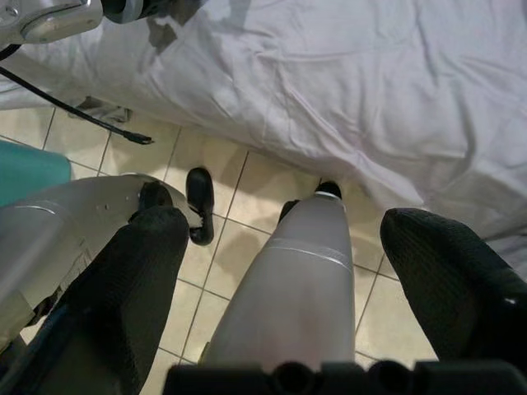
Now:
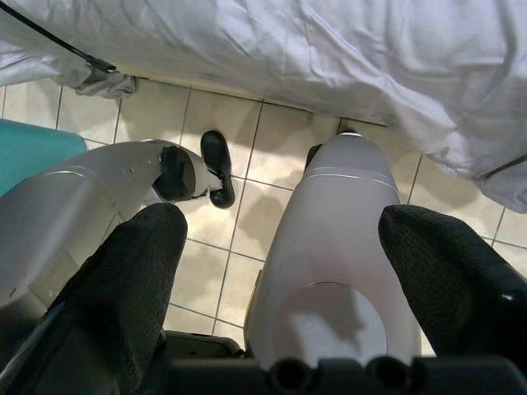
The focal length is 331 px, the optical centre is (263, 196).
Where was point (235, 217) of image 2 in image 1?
[212, 255]
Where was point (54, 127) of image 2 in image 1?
[41, 146]
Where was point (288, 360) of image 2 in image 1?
on the gripper
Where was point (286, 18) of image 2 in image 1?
[269, 92]
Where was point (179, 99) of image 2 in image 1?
[169, 134]
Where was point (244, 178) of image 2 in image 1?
[225, 217]
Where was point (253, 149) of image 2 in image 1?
[236, 190]
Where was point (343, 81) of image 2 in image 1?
[319, 154]
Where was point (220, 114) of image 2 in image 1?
[208, 152]
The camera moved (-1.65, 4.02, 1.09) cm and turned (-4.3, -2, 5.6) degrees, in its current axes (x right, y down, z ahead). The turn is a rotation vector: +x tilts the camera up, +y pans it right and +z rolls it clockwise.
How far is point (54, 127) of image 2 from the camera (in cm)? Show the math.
Match in image 1: (41, 146)
Lens distortion: small
Corrected for the turn = (41, 146) rotated by (4.3, 2, -5.6) degrees = (50, 143)
Parallax in y = 143 - 127 = 16 px
Pixels from centre = 143 - 196 = -53 px
Depth = (focal length · move down - pixels from centre · move ahead) / parallax = (331 · 4.02 - (-53) · 1.09) / 16 = (1330.62 - (-57.77)) / 16 = 1388.39 / 16 = 86.8 cm
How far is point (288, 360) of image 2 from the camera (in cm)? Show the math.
Match in image 1: it moves with the camera, so can't triangulate
Estimated depth ≈ 5.6 cm
